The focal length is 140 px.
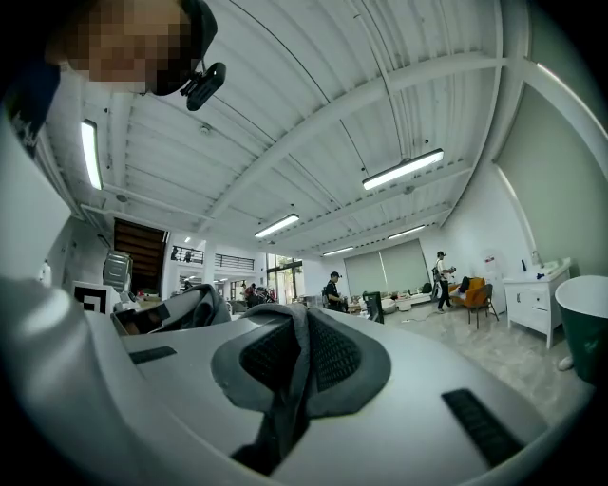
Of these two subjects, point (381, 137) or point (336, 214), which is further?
point (336, 214)

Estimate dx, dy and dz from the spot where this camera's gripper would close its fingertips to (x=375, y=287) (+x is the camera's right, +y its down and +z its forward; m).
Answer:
(2.574, 1.753, 4.704)

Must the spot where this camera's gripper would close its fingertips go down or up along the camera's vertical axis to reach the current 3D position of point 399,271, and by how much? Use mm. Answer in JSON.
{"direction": "down", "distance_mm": 1129}

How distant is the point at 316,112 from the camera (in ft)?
3.86

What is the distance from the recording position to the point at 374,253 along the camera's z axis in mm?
4948

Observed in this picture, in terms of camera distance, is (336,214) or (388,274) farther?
(388,274)

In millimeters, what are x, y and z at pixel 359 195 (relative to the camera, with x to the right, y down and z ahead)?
(1047, -836, 2633)

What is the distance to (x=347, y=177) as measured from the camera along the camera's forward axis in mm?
2157

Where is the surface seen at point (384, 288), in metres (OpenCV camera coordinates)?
(2.857, 1.826, 4.689)

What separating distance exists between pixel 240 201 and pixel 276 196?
0.69 m

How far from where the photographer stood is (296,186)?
89.72 inches

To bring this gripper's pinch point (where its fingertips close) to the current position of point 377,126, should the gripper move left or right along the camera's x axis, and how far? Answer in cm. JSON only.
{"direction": "right", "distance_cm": 85.0}

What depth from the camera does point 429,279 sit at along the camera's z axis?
12.695ft

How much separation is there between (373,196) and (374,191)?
0.12 meters

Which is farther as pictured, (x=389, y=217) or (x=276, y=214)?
(x=389, y=217)

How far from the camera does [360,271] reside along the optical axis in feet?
16.80

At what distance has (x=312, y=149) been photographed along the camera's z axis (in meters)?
1.64

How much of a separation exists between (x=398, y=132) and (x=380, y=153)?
522mm

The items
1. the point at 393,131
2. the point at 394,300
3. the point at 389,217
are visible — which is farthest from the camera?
the point at 394,300

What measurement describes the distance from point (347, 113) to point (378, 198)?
1872 mm

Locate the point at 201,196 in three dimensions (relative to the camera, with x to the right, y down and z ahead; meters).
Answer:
(-1.838, -0.728, 2.170)

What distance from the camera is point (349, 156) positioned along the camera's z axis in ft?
5.78

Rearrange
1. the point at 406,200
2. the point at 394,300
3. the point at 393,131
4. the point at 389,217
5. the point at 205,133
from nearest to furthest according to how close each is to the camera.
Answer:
the point at 205,133 < the point at 393,131 < the point at 406,200 < the point at 389,217 < the point at 394,300

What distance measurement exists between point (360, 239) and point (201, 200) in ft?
14.13

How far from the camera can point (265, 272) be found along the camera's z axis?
4.86 m

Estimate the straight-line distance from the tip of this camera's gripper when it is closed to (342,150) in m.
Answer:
2.03

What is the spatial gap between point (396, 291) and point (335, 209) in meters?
4.00
